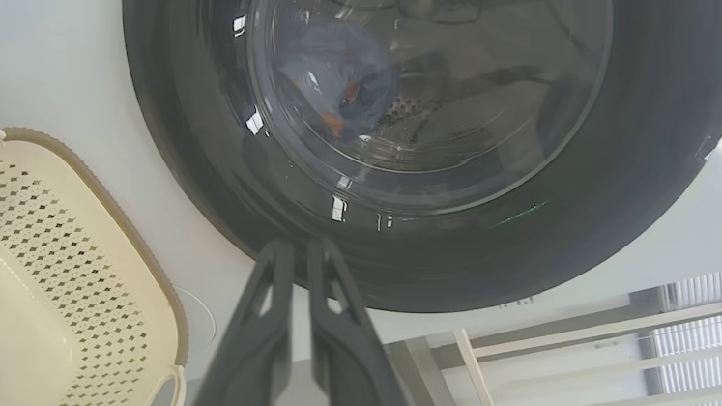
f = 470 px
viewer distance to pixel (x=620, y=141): 0.40 m
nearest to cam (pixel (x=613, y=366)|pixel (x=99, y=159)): Pixel (x=99, y=159)
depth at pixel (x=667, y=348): 1.67 m
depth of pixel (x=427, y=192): 0.46 m
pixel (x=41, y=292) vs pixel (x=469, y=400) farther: Pixel (x=469, y=400)
